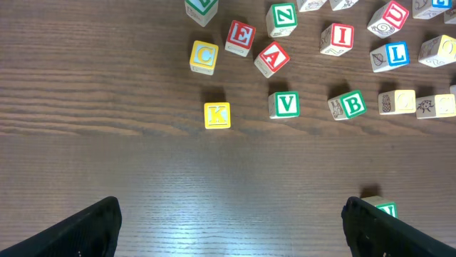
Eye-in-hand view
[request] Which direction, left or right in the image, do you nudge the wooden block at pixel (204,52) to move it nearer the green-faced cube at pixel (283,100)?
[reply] right
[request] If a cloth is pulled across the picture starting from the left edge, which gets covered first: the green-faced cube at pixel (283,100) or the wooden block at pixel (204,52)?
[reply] the wooden block
